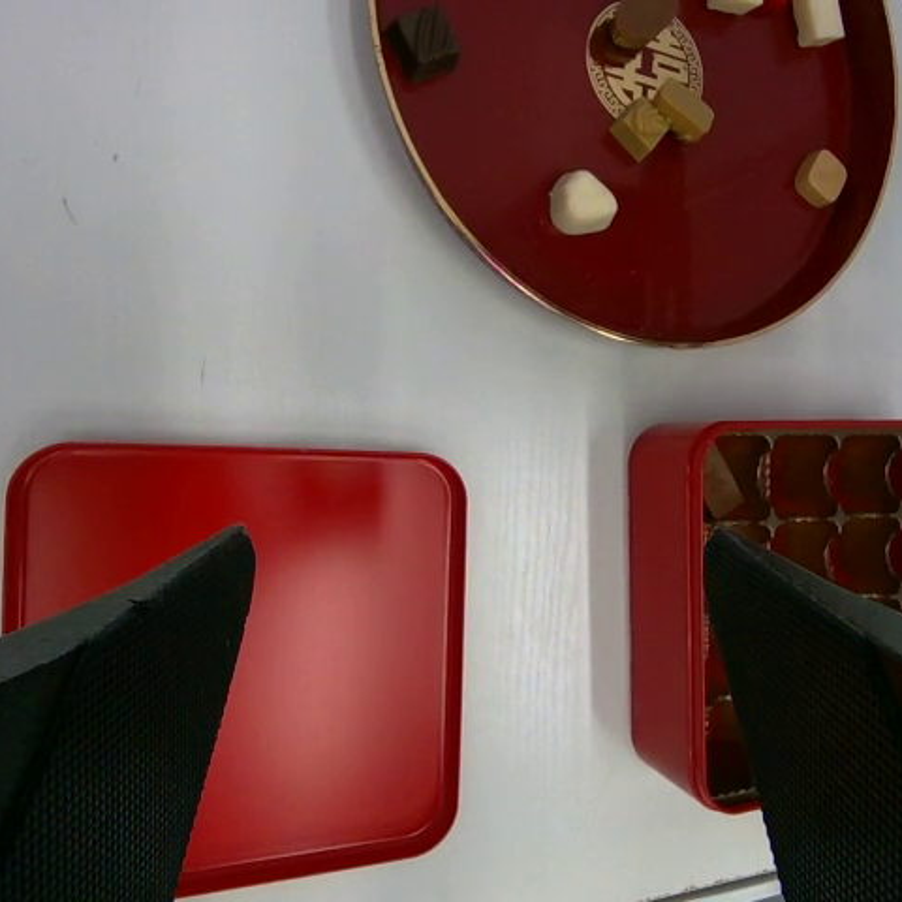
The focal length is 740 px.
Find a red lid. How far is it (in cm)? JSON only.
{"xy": [335, 760], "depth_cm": 33.0}
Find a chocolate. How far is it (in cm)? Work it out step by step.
Position in the image: (423, 38)
Endpoints: (399, 56), (451, 30)
Span in pixels = sqrt((451 - 399)^2 + (56 - 30)^2) = 58 px
Actual span ≈ 2.7 cm
Depth = focal length * actual span / span in pixels = 740 * 2.7 / 58 = 34.4 cm
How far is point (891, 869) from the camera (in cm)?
8.4
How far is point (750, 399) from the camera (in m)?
0.41
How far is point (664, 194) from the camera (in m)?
0.39
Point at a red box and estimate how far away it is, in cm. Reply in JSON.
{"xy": [865, 502], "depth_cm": 38.2}
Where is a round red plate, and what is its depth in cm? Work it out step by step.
Position in the image: (711, 254)
Endpoints: (633, 62), (633, 339)
Span in pixels = 339 - 62 = 277 px
Actual span ≈ 14.5 cm
Depth = focal length * actual span / span in pixels = 740 * 14.5 / 277 = 38.7 cm
